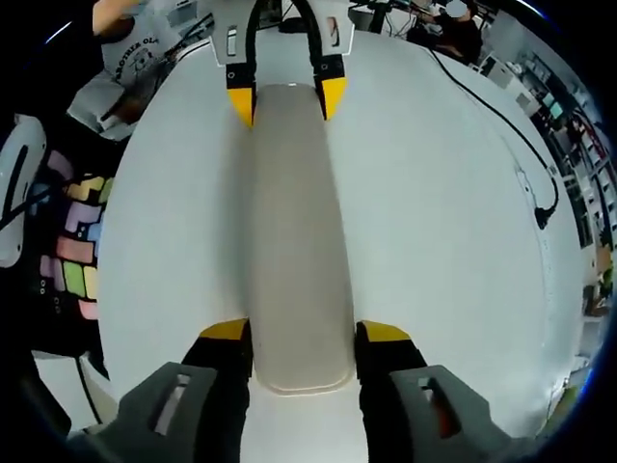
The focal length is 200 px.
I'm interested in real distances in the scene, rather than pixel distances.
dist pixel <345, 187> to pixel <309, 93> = 89 millimeters
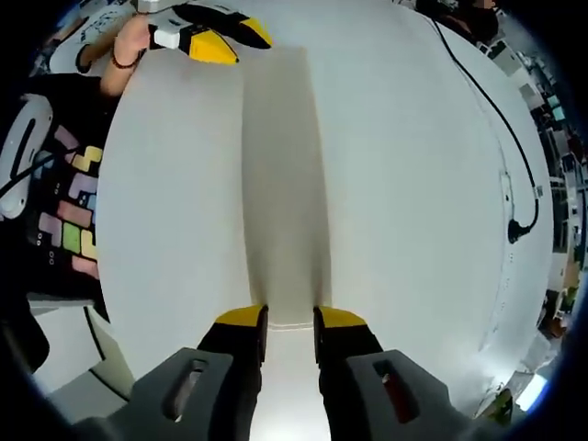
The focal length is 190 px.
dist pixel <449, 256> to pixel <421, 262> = 42 millimeters
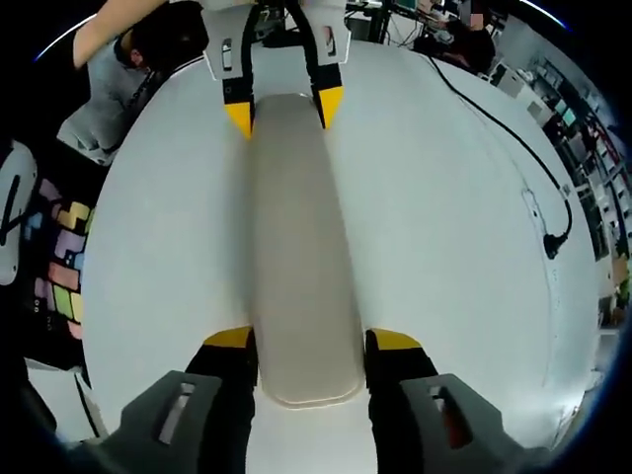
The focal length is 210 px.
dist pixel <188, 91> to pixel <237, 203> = 259 millimeters
